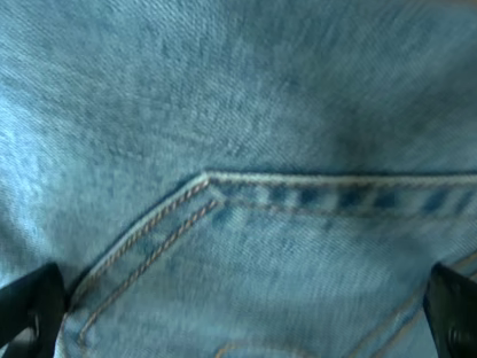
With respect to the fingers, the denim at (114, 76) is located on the left.
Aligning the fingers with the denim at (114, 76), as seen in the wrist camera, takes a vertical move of 50 millimetres up.
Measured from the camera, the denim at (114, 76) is 86 millimetres away.
